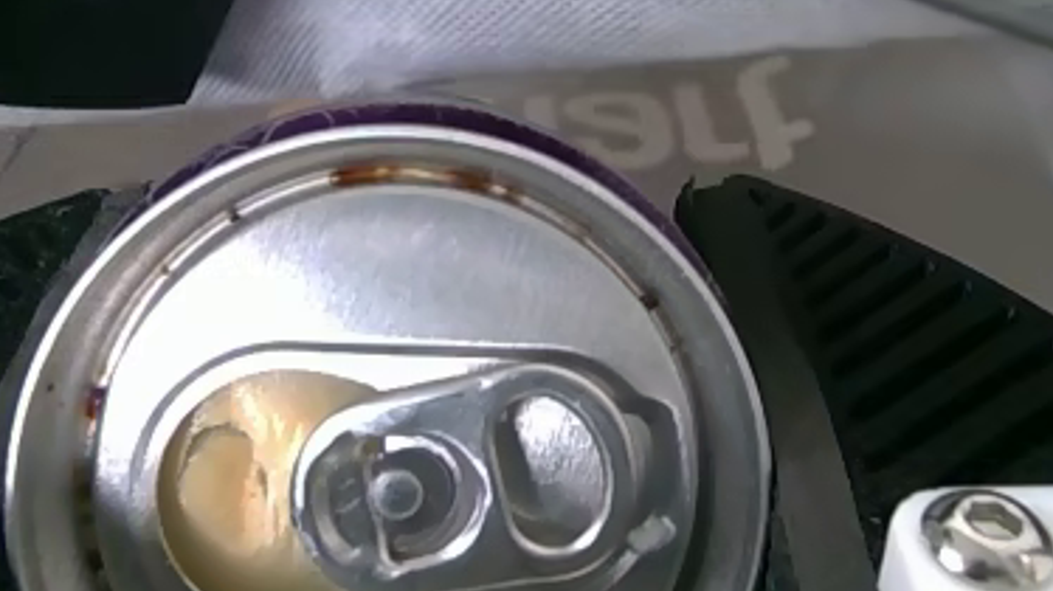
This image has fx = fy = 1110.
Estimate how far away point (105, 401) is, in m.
0.08
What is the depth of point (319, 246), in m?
0.08
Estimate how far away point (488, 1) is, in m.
0.15
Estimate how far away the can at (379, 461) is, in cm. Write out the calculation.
Physical size ≈ 5.5 cm
Endpoints: (7, 461), (767, 461)
Apparent size = 767 - 7 = 760 px
Depth = focal length · physical size / apparent size = 1110 · 5.5 / 760 = 8.0 cm
